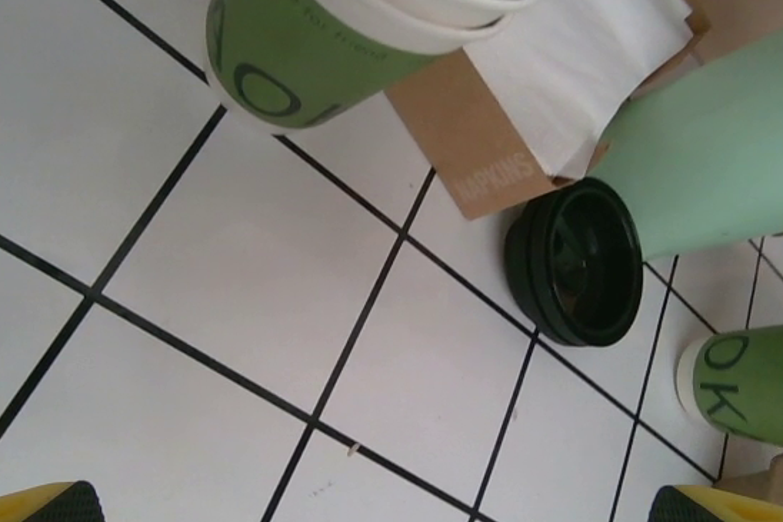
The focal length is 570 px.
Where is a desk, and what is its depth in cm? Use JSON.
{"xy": [83, 143], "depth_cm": 20.6}
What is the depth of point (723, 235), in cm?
32.9
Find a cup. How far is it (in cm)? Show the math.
Pixel: (766, 391)
Edges: (752, 329), (752, 439)
Apparent span = 439 - 329 = 110 px
Actual span ≈ 6.8 cm
Distance from the camera = focal length * actual span / apparent span = 570 * 6.8 / 110 = 35.2 cm
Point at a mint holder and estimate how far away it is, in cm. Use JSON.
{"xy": [733, 143], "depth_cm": 28.2}
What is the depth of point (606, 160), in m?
0.34
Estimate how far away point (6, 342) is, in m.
0.19
